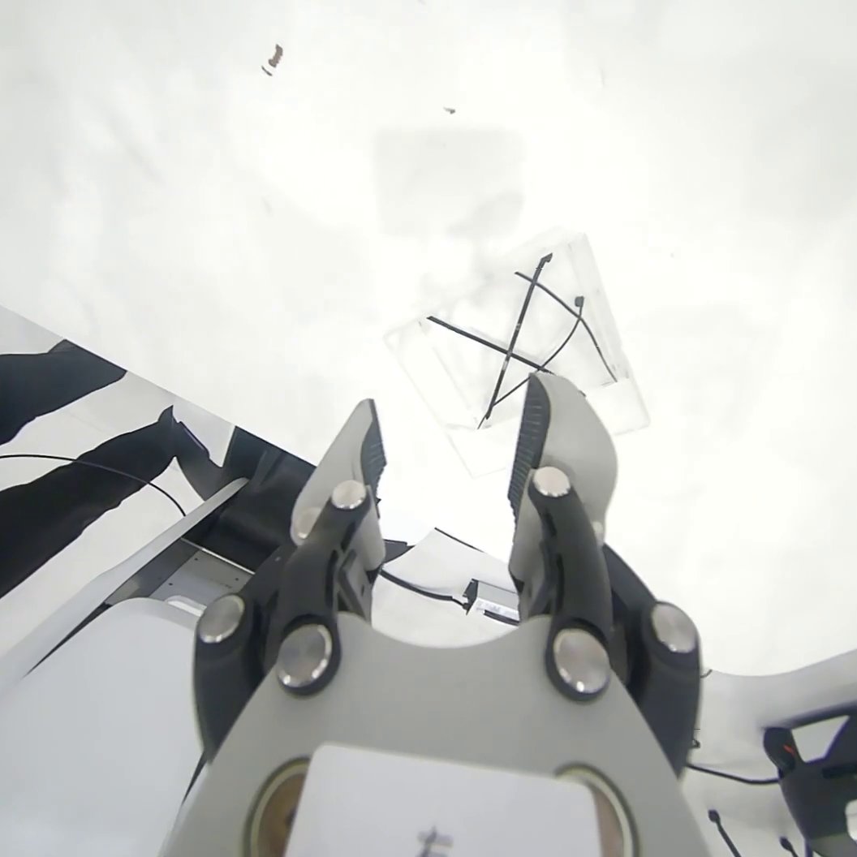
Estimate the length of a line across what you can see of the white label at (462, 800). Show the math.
True size ≈ 3.5 cm
Edge pixels: (300, 800), (593, 800)
Size in pixels = 593 - 300 = 293 px
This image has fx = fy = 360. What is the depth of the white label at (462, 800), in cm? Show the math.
Depth = focal length * true size / size in pixels = 360 * 3.5 / 293 = 4.3 cm
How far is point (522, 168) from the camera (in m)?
0.157
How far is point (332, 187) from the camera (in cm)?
17.3
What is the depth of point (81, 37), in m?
0.158
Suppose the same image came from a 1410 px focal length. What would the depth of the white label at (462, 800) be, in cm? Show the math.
Depth = focal length * true size / size in pixels = 1410 * 3.5 / 293 = 16.8 cm
